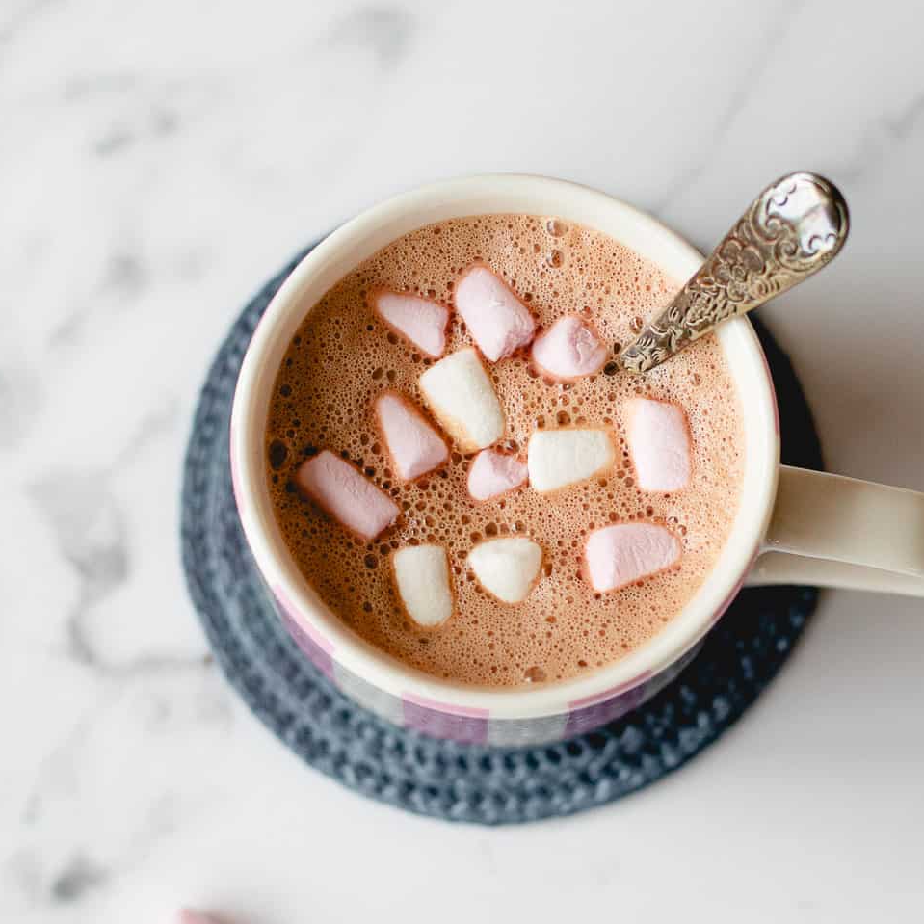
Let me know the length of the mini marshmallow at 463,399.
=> 0.016 metres.
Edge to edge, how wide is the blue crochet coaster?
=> 0.107 metres.
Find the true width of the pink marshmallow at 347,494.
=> 0.008 metres.
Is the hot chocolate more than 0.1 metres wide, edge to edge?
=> No.
